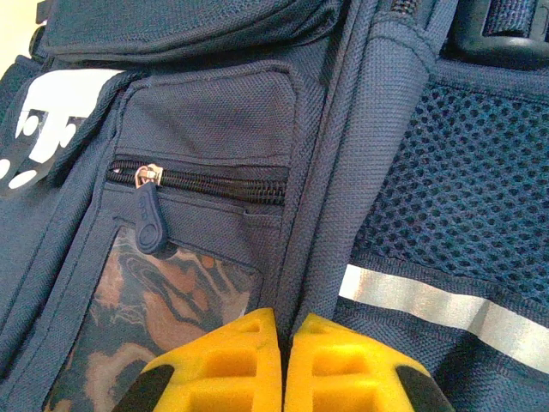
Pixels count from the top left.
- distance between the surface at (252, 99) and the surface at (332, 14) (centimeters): 3.7
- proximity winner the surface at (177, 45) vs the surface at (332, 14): surface at (332, 14)
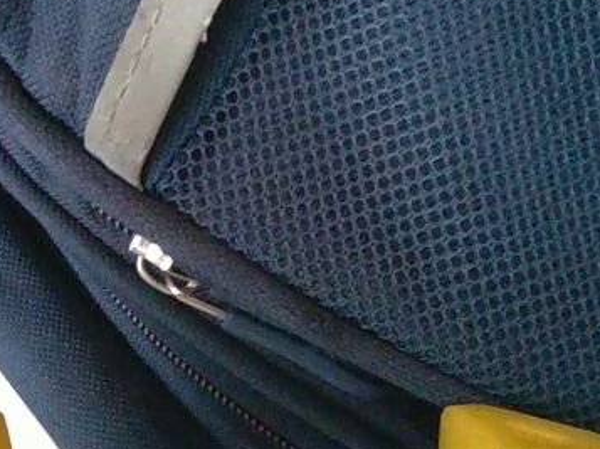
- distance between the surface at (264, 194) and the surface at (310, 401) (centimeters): 3.5
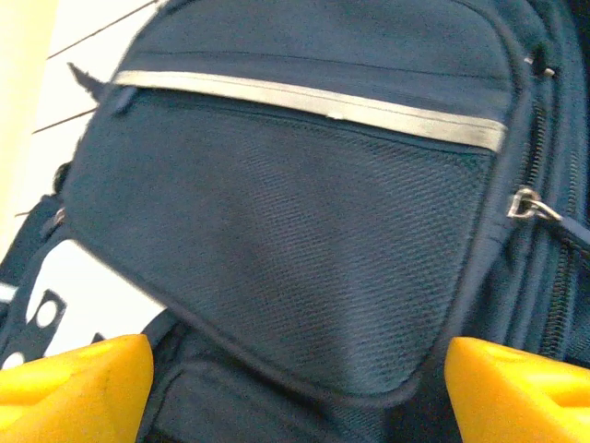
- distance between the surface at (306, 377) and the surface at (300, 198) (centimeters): 6.7
